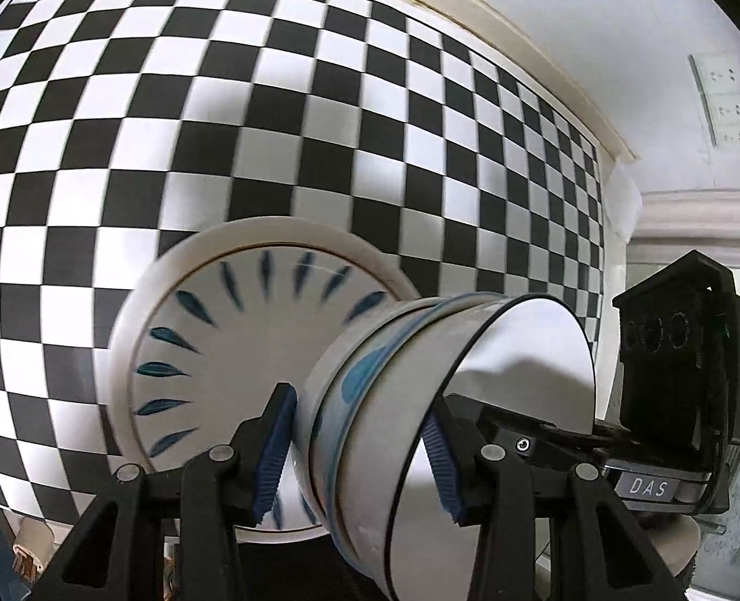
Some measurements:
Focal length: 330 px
Which is farther from the spot the photo was taken from, the black-and-white checkered tablecloth located at 195,130 or the spot at 457,445?
1) the spot at 457,445 2) the black-and-white checkered tablecloth located at 195,130
-> 2) the black-and-white checkered tablecloth located at 195,130
i need the depth for the spot at 391,420
1) 3 in 2) 1 in 3) 2 in
-> 1) 3 in
Distance of the spot at 295,176 from the lens?
1) 18 in 2) 8 in
-> 2) 8 in
The spot at 439,131 — depth?
1) 10 in 2) 18 in
-> 1) 10 in
Looking at this photo, what's the depth of the spot at 273,67?
1) 19 in 2) 7 in 3) 12 in
-> 2) 7 in
